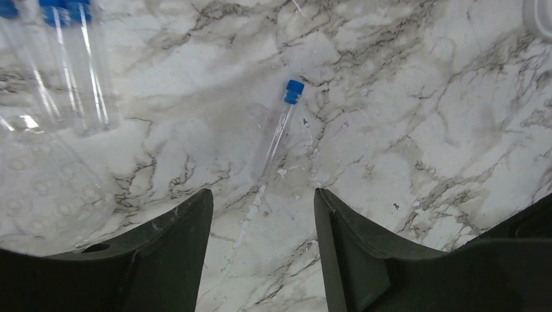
closer to viewer the spot at pixel (x=29, y=194) vs the spot at pixel (x=176, y=236) ... the spot at pixel (x=176, y=236)
distance camera to the spot at pixel (x=286, y=184) ... 9.5 inches
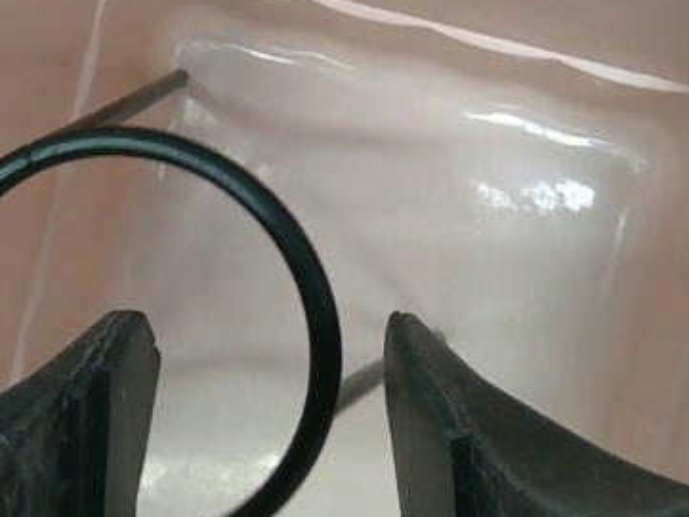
closer to viewer the spot at pixel (x=6, y=411) vs the spot at pixel (x=197, y=98) ... the spot at pixel (x=6, y=411)
distance camera to the spot at pixel (x=659, y=420) ... 9.3 inches
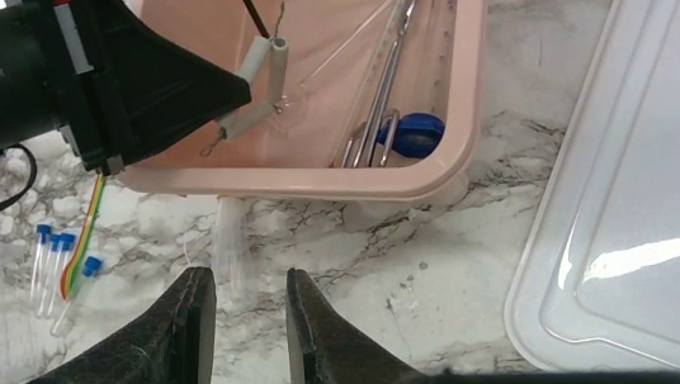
closer to viewer the spot at pixel (x=568, y=188) vs the spot at pixel (x=204, y=207) ... the spot at pixel (x=568, y=188)
distance camera to the spot at pixel (x=46, y=242) ... 20.4 inches
